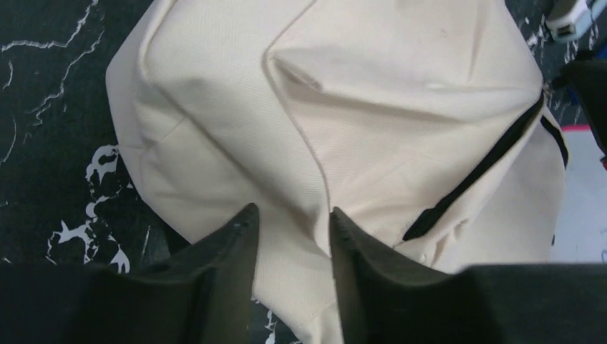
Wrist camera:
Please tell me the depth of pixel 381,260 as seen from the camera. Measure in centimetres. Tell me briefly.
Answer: Looks like 8.2 centimeters.
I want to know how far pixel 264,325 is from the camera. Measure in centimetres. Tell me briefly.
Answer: Somewhere near 26.7 centimeters.
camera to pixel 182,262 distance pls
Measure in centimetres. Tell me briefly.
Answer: 7.9 centimeters or so.
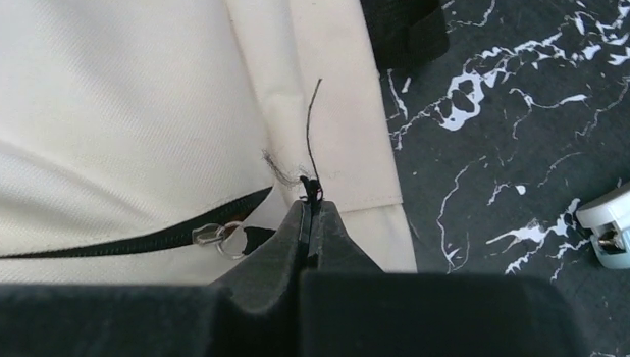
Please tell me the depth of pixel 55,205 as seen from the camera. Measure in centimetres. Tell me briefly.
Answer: Looks like 18.0 centimeters.
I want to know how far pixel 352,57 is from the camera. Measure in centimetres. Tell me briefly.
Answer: Somewhere near 22.3 centimeters.
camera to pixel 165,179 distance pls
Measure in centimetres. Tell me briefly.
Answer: 18.7 centimeters or so.
